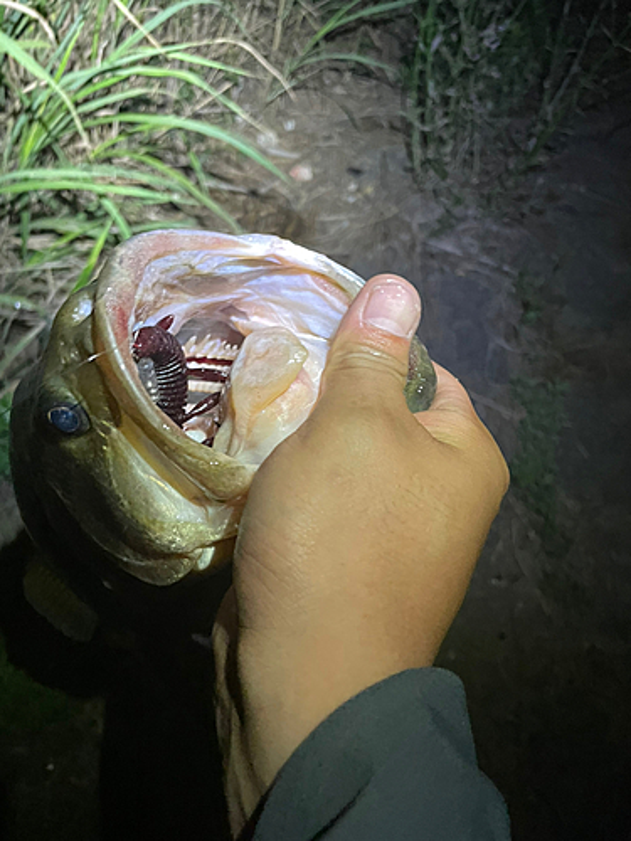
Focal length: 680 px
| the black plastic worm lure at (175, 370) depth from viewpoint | 24.4 cm |
